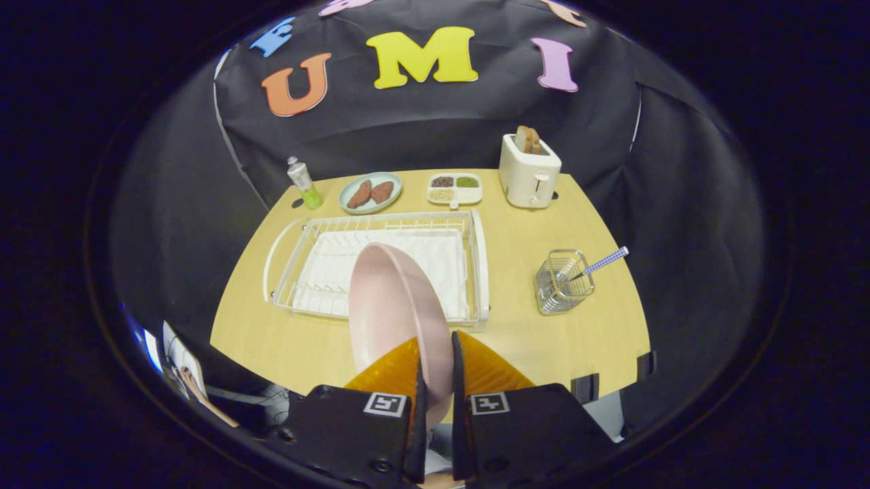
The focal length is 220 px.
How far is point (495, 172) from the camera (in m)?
0.73
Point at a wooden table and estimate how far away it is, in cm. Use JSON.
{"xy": [529, 333], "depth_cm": 34.0}
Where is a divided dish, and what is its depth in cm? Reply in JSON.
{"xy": [455, 189], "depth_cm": 63.2}
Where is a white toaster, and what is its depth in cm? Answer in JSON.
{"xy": [528, 170], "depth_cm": 46.7}
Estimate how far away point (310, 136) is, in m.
0.61
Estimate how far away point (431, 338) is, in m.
0.10
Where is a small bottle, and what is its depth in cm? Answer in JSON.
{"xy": [304, 183], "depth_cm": 52.7}
